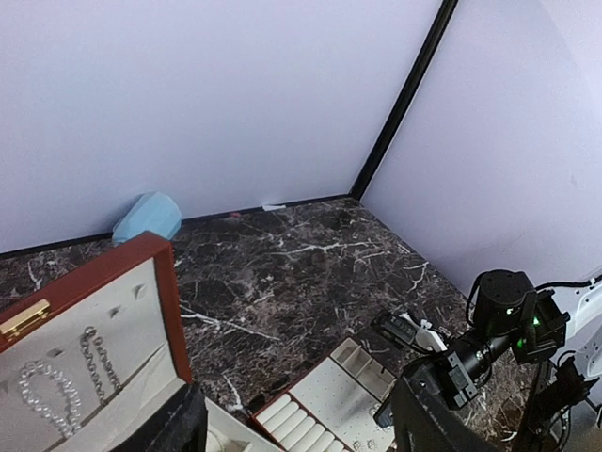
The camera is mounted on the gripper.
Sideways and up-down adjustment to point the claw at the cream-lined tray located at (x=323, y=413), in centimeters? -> right 3.3 cm; down 26.5 cm
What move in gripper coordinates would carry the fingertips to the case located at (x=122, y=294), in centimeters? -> left 12.5 cm; down 4.0 cm; forward 10.5 cm
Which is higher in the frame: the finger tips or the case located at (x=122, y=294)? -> the case located at (x=122, y=294)
